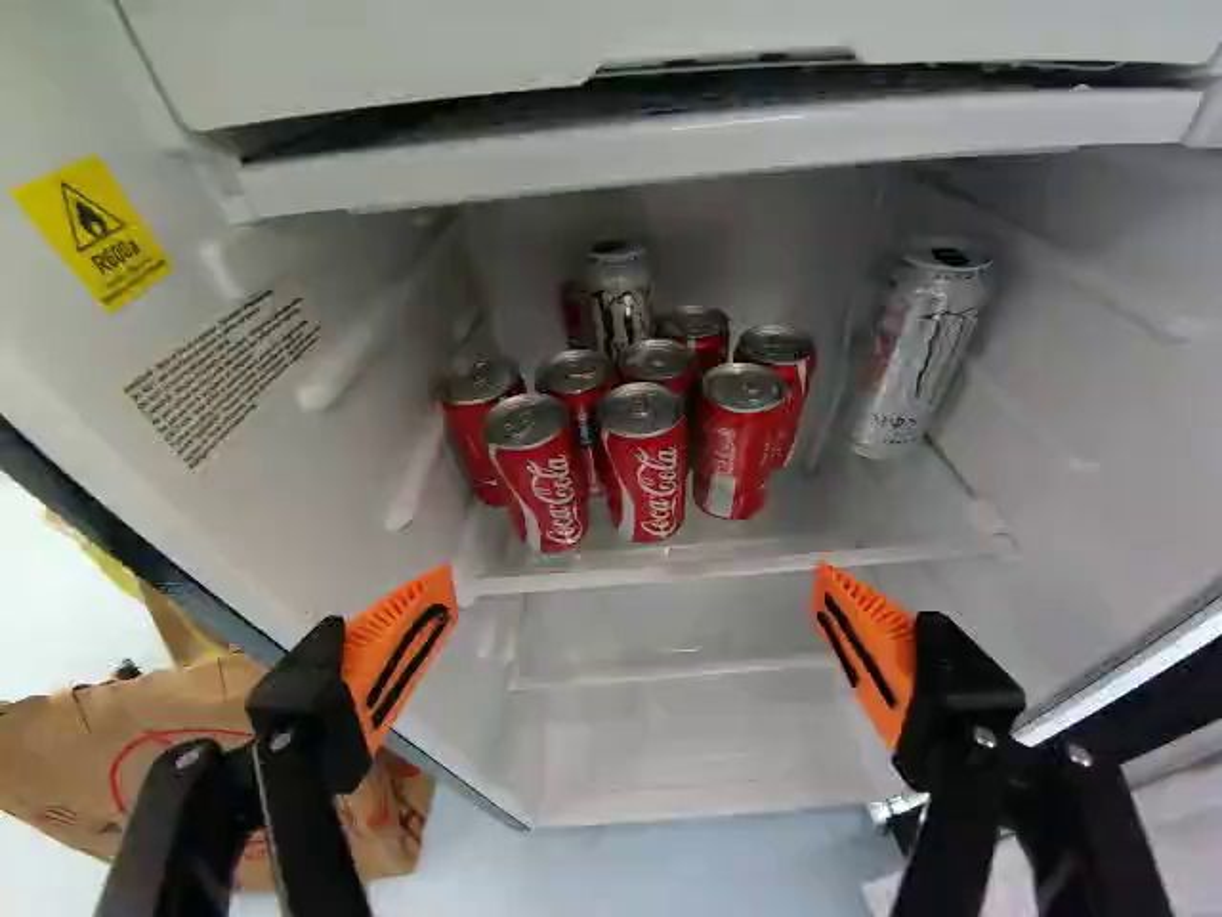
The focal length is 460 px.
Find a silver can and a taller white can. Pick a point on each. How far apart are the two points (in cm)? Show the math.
Silver can: at (617, 298), depth ≈ 35.1 cm
Taller white can: at (919, 354), depth ≈ 30.4 cm
Difference in the image plane ≈ 21.1 cm
Depth difference = 35.1 - 30.4 = 4.7 cm
Distance = √(difference in the image plane² + depth difference²) = √(21.1² + 4.7²) = 21.6 cm
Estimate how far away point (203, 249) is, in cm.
15.0
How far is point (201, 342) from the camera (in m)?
0.150
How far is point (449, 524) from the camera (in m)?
0.320
